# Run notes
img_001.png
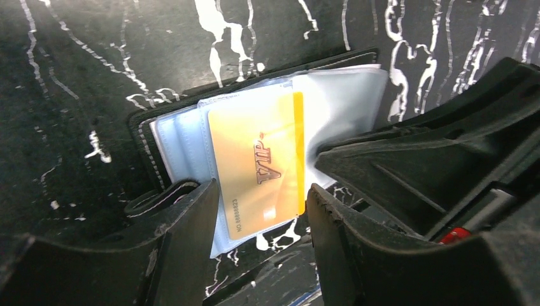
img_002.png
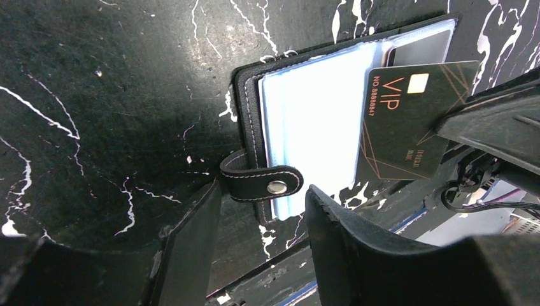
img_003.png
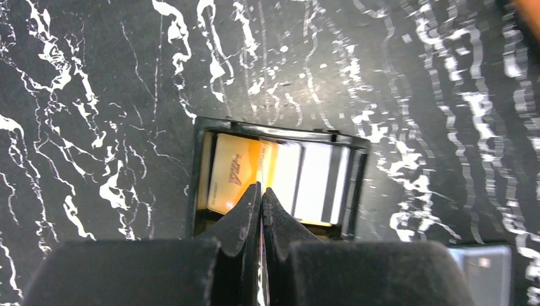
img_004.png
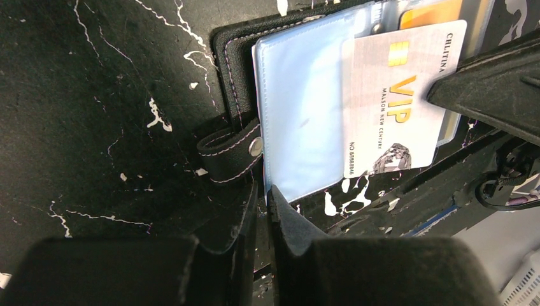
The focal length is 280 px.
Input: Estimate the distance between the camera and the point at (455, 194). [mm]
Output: 266 millimeters
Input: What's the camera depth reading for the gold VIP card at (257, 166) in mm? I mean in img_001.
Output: 158 millimeters
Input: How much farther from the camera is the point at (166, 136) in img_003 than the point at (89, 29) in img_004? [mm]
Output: 226 millimeters
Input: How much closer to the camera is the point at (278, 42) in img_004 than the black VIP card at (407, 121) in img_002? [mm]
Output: 51 millimeters
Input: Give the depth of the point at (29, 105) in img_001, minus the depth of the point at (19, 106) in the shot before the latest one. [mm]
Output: -201 millimeters
